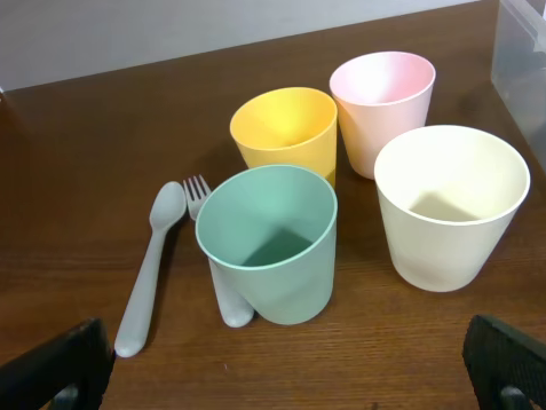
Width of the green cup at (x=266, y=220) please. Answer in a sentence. The real width of the green cup at (x=266, y=220) is roughly 0.073 metres.
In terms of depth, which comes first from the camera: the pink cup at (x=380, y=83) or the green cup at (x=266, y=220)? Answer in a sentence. From the camera's viewpoint, the closer of the pink cup at (x=380, y=83) and the green cup at (x=266, y=220) is the green cup.
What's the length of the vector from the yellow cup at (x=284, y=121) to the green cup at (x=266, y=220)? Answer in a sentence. As the crow flies, the yellow cup at (x=284, y=121) to the green cup at (x=266, y=220) is 0.091 metres.
